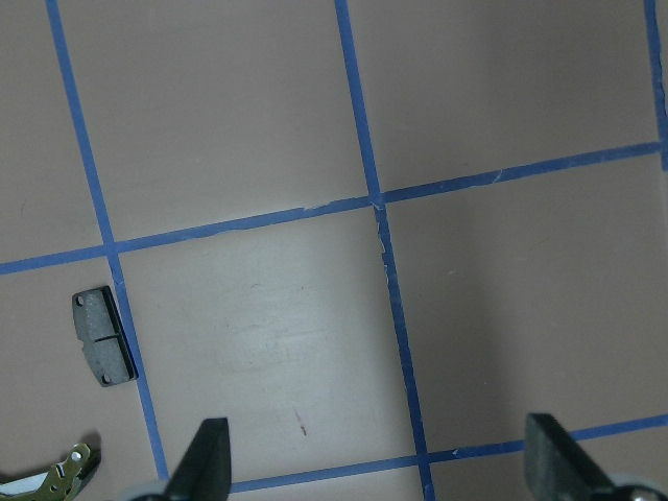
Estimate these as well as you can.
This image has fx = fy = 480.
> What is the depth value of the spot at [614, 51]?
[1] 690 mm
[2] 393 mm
[2]
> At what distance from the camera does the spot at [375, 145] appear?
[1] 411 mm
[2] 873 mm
[1]
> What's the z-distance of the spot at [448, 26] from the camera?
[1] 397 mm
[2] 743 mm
[1]
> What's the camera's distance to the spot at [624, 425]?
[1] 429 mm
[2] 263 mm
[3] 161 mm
[1]
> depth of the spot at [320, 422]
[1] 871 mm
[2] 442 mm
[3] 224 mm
[2]
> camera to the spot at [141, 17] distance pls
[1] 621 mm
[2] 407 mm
[2]
